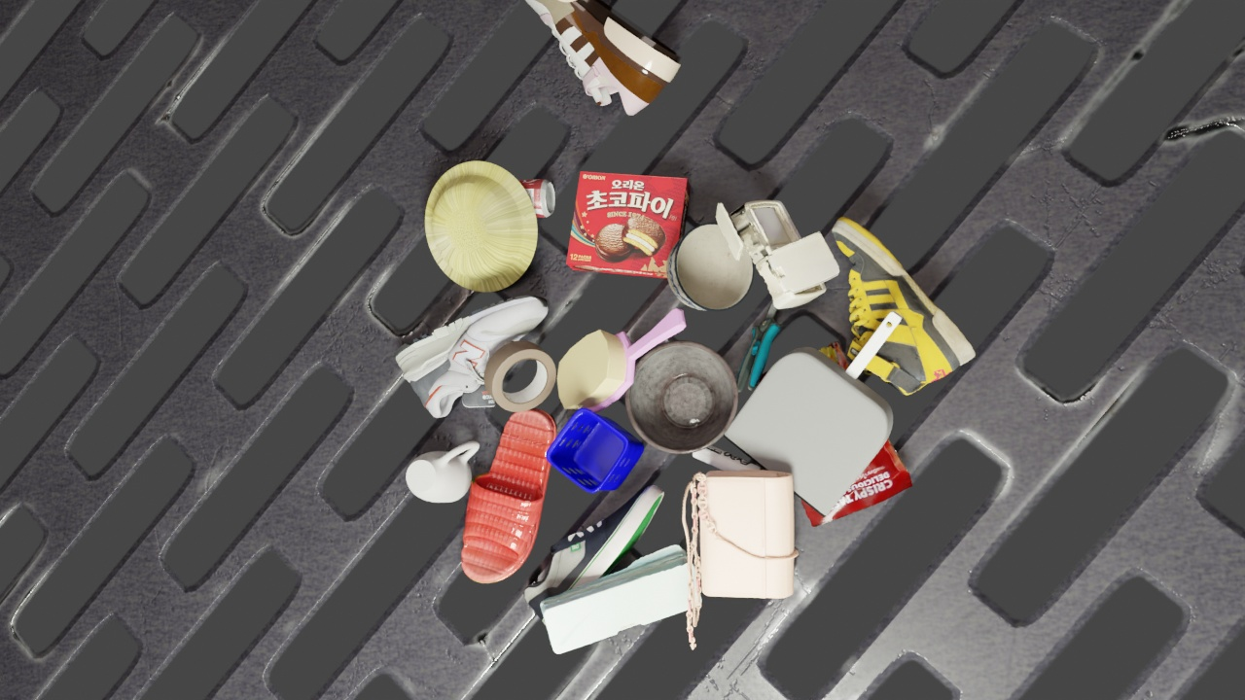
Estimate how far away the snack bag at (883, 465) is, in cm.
112.7
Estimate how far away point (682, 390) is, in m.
1.136
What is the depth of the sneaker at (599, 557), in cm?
116.4
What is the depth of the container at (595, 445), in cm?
116.2
